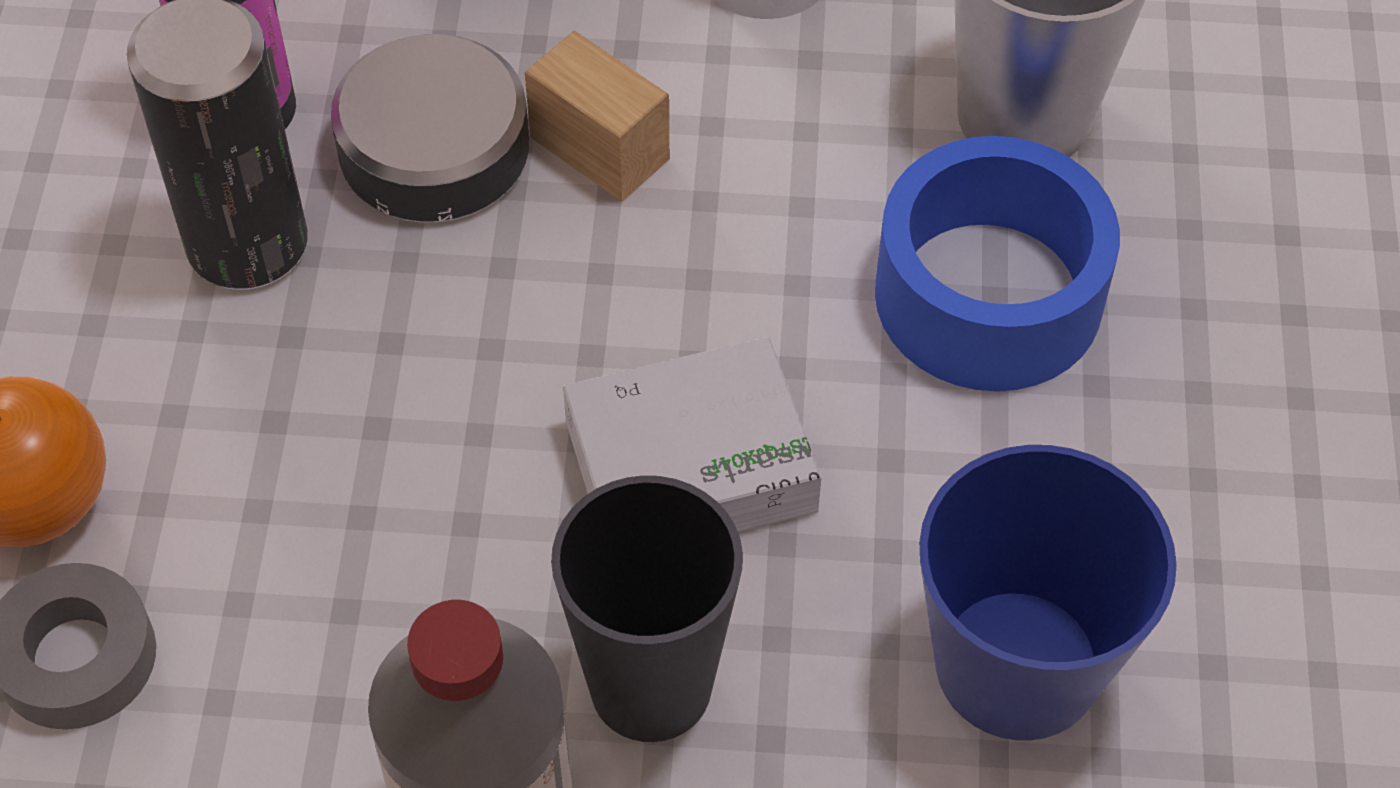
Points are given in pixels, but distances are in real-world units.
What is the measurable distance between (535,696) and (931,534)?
16.3cm

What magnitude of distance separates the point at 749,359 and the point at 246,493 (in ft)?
0.695

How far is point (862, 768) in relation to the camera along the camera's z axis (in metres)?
0.889

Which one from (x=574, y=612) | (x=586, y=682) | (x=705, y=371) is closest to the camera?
(x=574, y=612)

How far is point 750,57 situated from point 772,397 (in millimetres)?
207

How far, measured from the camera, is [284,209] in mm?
977

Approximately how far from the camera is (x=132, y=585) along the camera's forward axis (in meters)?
0.930

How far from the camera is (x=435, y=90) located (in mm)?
1023

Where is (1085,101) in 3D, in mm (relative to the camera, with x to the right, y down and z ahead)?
(166, -126, 1006)

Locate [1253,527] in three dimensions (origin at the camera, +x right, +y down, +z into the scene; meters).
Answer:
(0.224, 0.054, 0.946)

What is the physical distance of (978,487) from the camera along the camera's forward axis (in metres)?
0.867

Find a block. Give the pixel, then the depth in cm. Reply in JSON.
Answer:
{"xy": [598, 115], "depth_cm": 100.1}

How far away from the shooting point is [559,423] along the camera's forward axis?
97.2 cm

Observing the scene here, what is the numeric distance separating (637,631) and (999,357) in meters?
0.188

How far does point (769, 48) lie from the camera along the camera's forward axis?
108.3 cm

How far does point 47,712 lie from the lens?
884 millimetres

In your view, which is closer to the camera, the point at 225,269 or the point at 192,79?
the point at 192,79
